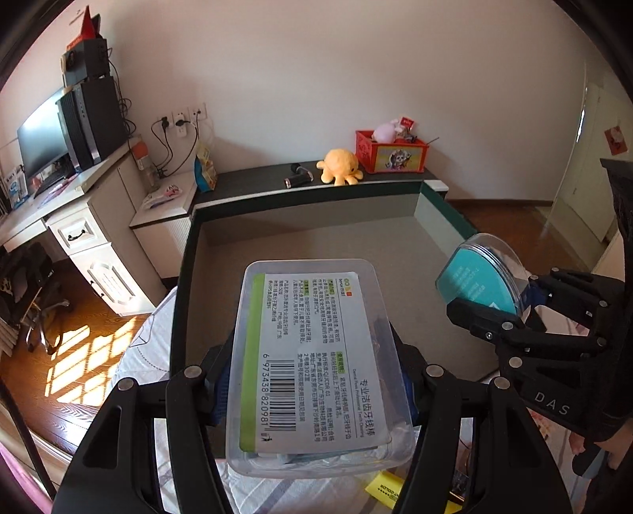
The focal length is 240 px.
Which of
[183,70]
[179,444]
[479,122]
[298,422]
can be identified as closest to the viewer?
[179,444]

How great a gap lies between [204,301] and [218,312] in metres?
0.017

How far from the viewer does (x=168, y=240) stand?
2.932 ft

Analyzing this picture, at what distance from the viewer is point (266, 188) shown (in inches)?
38.50

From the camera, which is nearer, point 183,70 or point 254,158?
point 183,70

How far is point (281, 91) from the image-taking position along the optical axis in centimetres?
91.7

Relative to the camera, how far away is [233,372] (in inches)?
3.14

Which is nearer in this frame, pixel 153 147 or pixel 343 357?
pixel 343 357

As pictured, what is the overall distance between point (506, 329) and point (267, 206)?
0.240 m

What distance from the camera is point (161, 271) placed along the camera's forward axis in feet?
3.303

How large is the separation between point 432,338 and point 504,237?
5.805ft

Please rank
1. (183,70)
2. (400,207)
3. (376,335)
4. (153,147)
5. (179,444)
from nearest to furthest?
(179,444), (376,335), (400,207), (183,70), (153,147)

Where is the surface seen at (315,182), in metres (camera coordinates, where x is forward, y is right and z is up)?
(0.994, -0.005, 0.314)

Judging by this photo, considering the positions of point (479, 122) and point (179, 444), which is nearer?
point (179, 444)

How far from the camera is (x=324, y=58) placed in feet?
2.751

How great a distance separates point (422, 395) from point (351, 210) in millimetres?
239

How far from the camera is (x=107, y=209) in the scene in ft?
2.099

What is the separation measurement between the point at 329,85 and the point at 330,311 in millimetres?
1176

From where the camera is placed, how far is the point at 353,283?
0.369 ft

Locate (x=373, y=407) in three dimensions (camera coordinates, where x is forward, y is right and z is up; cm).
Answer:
(7.2, 2.0, -5.2)

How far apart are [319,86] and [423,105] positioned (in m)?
0.596

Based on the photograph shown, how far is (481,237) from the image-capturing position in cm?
12.4

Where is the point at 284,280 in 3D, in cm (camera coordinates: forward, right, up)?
(11.2, -1.5, -1.1)
